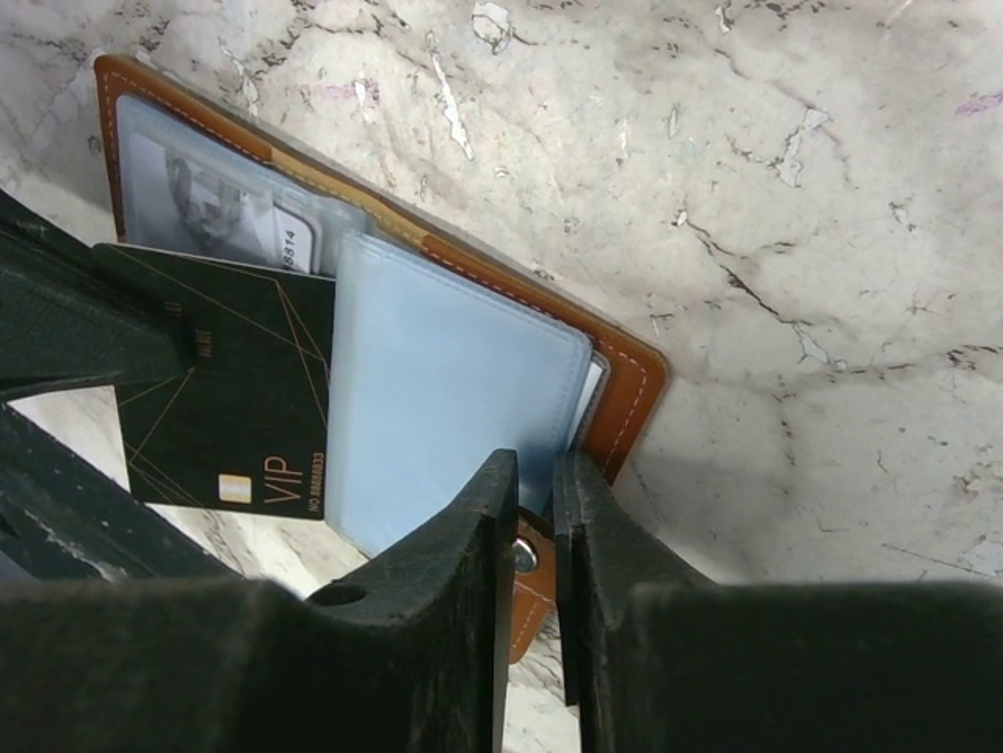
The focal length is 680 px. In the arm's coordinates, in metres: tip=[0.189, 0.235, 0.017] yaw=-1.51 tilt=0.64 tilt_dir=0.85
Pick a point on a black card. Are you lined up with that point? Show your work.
Black card: pixel (221, 394)
Where the gripper would land, going straight down: (557, 447)
Error right in the image ~ -0.084 m
Error up in the image ~ 0.004 m
Image right, in the arm's axes = (cos(yaw), sin(yaw)) = (cos(-1.51), sin(-1.51)) = (0.061, -0.998)
Image up, in the arm's axes = (-sin(yaw), cos(yaw)) = (0.998, 0.061)
Move = error right * image right + error up * image up = -0.084 * (0.061, -0.998) + 0.004 * (0.998, 0.061) = (-0.001, 0.084) m
Target = tip + move = (0.189, 0.235) + (-0.001, 0.084) = (0.188, 0.319) m
Length of the move = sqrt((-0.001)**2 + 0.084**2) = 0.084 m
Lined up (within 0.02 m)? 0.084 >= 0.02, so no
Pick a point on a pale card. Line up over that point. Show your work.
Pale card: pixel (215, 212)
Where the gripper would land, going straight down: (557, 447)
Error right in the image ~ -0.080 m
Error up in the image ~ 0.049 m
Image right, in the arm's axes = (cos(yaw), sin(yaw)) = (cos(-1.51), sin(-1.51)) = (0.061, -0.998)
Image up, in the arm's axes = (-sin(yaw), cos(yaw)) = (0.998, 0.061)
Move = error right * image right + error up * image up = -0.080 * (0.061, -0.998) + 0.049 * (0.998, 0.061) = (0.044, 0.083) m
Target = tip + move = (0.189, 0.235) + (0.044, 0.083) = (0.233, 0.318) m
Length of the move = sqrt(0.044**2 + 0.083**2) = 0.094 m
Lined up before moving (within 0.02 m)? 0.094 >= 0.02, so no
